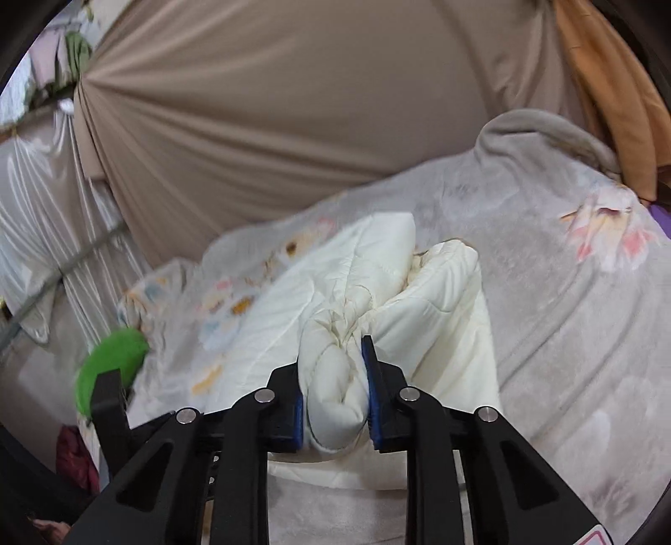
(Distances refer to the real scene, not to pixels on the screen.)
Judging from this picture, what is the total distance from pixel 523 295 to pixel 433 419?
0.270 meters

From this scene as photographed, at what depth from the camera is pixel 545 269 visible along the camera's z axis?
252mm

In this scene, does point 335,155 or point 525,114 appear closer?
point 525,114

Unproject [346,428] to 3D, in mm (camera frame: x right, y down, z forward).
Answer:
(4, 49, 78)

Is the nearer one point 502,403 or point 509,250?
point 502,403

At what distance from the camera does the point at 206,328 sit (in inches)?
21.22

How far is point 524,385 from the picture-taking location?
0.177 m

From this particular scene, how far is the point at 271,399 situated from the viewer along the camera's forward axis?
7.4cm

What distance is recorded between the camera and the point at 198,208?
0.811m

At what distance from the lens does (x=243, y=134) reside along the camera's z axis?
597mm

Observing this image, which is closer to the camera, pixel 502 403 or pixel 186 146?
pixel 502 403

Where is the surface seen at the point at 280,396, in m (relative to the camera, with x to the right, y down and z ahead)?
(-0.018, 0.038, 0.080)

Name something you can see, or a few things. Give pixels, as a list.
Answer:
- green cushion (108,365)

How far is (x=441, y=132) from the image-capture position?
1.766 ft

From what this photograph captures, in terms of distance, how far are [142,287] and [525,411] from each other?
44.04 inches

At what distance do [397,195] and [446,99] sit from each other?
0.290 metres

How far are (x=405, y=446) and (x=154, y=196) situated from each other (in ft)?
3.532

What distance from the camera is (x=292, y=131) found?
1.953 ft
